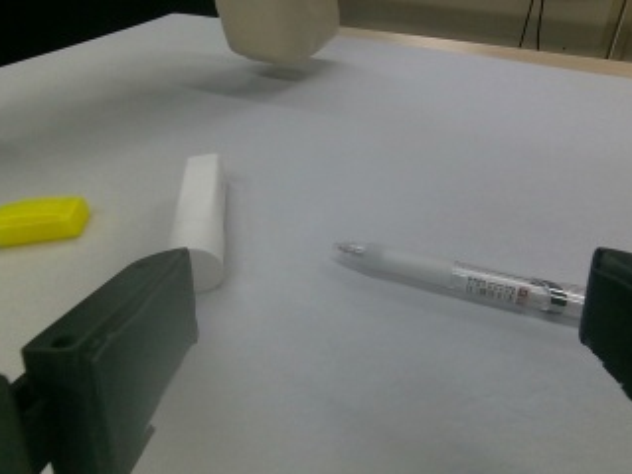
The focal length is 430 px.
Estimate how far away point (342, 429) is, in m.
0.14
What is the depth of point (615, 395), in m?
0.14
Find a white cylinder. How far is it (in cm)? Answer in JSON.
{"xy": [200, 212], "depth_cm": 19.3}
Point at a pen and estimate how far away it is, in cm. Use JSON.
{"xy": [552, 301], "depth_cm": 16.2}
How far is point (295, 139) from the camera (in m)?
0.29
